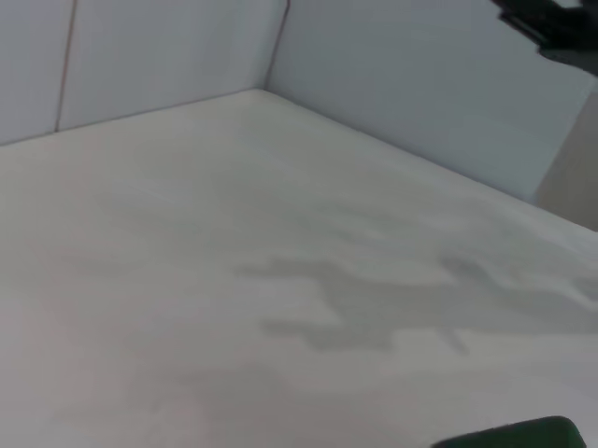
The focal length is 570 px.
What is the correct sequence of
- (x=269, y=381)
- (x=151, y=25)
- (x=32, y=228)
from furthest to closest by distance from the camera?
1. (x=151, y=25)
2. (x=32, y=228)
3. (x=269, y=381)

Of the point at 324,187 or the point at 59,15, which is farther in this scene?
the point at 324,187

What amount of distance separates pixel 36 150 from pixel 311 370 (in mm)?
357

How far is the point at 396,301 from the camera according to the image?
523mm

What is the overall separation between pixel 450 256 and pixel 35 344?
447mm

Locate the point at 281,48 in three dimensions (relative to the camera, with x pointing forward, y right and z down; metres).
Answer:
(0.947, -0.018, -0.296)

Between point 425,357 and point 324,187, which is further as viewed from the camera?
point 324,187

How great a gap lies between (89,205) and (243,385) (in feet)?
0.802

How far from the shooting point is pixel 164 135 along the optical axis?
2.237ft

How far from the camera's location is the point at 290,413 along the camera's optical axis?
1.262 ft

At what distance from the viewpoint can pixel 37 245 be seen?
460mm

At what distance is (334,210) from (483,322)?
20.5 cm

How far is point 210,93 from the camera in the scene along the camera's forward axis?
2.731 feet

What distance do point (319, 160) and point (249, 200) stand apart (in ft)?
0.693

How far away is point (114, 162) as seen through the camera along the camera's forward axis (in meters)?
0.591

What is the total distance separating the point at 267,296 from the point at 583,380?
29.2cm

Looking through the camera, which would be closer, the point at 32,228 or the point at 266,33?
the point at 32,228

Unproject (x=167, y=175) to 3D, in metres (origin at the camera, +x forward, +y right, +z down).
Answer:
(0.596, -0.131, -0.053)

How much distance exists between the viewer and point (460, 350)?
0.487 metres

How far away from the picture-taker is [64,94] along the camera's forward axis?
58.2 centimetres

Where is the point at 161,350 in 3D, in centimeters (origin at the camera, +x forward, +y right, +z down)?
(40.4, -9.3, 8.8)

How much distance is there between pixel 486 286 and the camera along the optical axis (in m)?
0.610

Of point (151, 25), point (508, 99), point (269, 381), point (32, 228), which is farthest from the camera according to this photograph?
point (508, 99)
